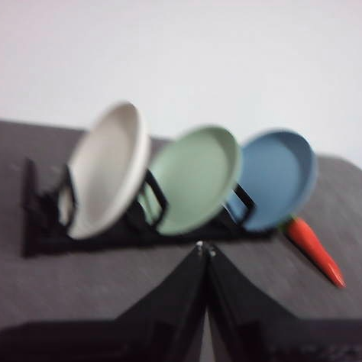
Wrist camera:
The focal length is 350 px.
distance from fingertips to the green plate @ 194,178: 45 cm.
